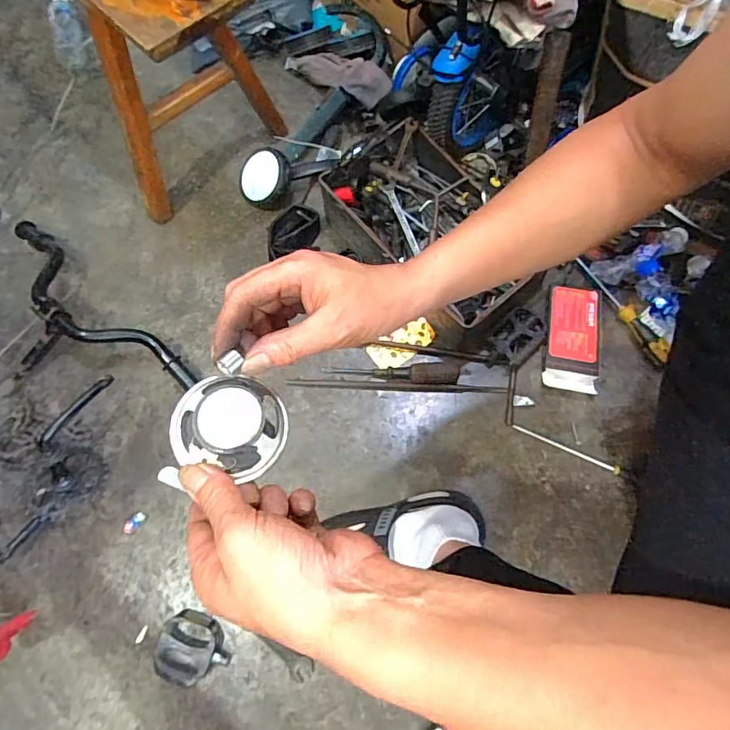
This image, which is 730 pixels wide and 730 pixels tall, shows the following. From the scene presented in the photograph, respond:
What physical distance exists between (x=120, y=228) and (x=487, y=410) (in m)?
0.72

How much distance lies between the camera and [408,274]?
348 millimetres

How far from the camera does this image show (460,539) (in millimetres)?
611

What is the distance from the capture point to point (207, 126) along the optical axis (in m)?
0.96

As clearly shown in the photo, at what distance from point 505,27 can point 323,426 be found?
0.61m

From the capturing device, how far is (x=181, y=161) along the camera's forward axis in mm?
932

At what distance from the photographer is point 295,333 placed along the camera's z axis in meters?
0.32

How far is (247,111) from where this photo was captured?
0.97 m

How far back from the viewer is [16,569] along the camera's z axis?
0.74m

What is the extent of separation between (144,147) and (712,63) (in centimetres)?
75.2

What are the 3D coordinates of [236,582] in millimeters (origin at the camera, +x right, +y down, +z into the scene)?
(-67, 110, 276)

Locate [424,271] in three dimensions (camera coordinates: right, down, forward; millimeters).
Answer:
(44, -70, 350)

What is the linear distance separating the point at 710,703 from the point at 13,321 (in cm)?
98.7

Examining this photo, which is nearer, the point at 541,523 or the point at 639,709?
the point at 639,709

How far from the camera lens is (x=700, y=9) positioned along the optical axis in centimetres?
52.2

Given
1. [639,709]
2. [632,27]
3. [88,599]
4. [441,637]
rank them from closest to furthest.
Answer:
[639,709] → [441,637] → [632,27] → [88,599]

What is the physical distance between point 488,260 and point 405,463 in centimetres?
46.3

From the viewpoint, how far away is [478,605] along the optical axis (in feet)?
0.85

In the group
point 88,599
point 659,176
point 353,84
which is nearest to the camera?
point 659,176

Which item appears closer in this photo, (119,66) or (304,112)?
(119,66)

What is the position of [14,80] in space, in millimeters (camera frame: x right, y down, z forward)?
(-757, -619, 997)

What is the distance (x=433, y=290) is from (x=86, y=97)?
103.8 centimetres

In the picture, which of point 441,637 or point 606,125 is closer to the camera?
point 441,637
